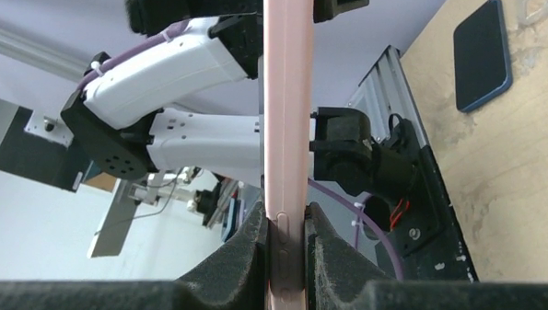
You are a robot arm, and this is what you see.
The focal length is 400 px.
Operator: How far into the scene is the spot at (392,25), counting from the camera?
A: 313 millimetres
B: 679 millimetres
C: 145 millimetres
D: 1471 millimetres
Robot: B
Operator: What's the camera's distance to the spot at (357,63)?
A: 3534 millimetres
B: 1618 millimetres
C: 741 millimetres
D: 339 millimetres
Robot: C
Operator: Give the depth of the spot at (334,28) relative to the camera.
A: 3298 millimetres
B: 7196 millimetres
C: 693 millimetres
D: 1511 millimetres
Robot: C
Operator: The spot at (357,63) to the spot at (334,28), how far?
A: 210 millimetres
B: 134 millimetres
C: 86 millimetres
Robot: C
Operator: Camera-to-spot at (327,64) range?
A: 209 millimetres
B: 747 millimetres
C: 395 millimetres
Robot: B
Operator: how far apart the spot at (84,213) and the spot at (348,81)
A: 2709 millimetres
B: 1791 millimetres
Robot: A
Operator: How far does the camera sit from the spot at (84,213)?
A: 5877 millimetres
B: 2940 millimetres
Robot: B
